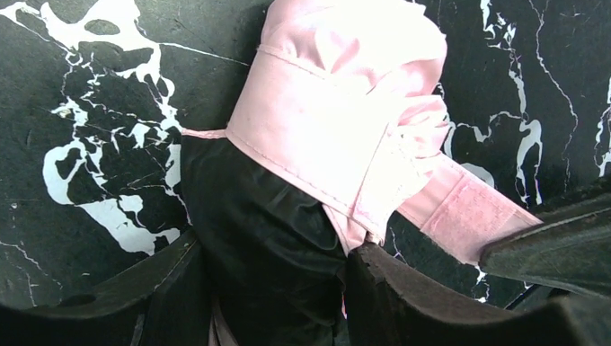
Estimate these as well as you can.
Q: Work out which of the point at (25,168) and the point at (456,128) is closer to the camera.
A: point at (25,168)
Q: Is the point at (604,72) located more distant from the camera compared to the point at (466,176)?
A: Yep.
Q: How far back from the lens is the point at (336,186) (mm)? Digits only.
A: 105
